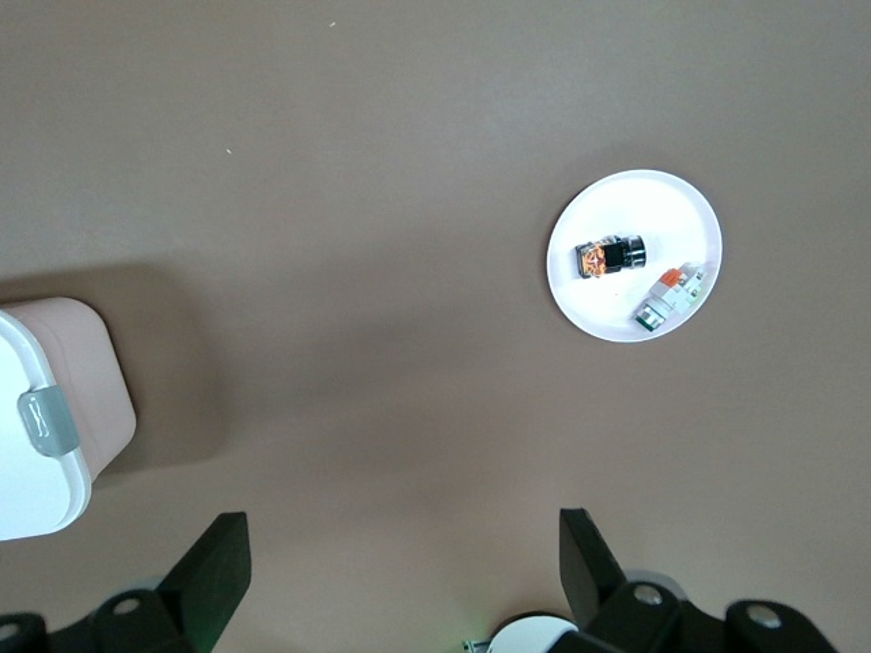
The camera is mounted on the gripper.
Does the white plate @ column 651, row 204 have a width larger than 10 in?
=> No
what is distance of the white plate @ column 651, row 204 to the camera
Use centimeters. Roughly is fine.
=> Depth: 55 cm.
